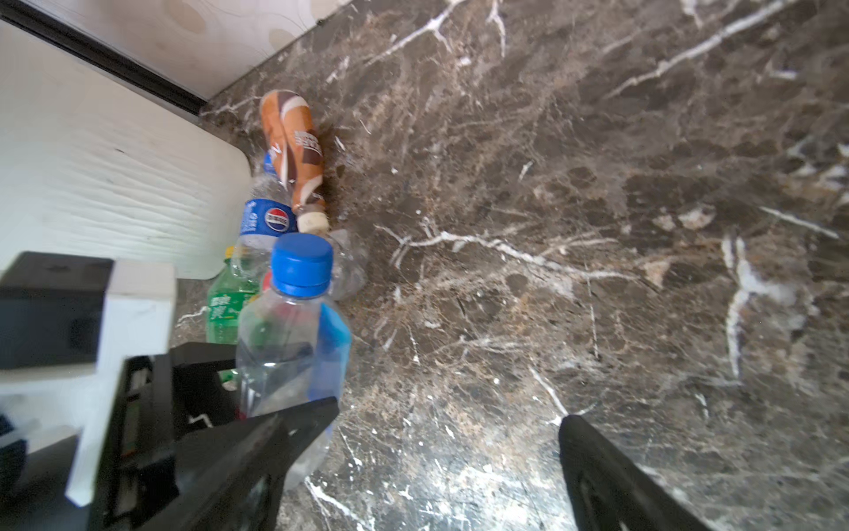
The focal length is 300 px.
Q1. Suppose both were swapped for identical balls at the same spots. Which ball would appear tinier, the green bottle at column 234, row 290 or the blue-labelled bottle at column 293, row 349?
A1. The green bottle.

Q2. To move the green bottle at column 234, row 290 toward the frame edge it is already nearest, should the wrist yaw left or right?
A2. Right.

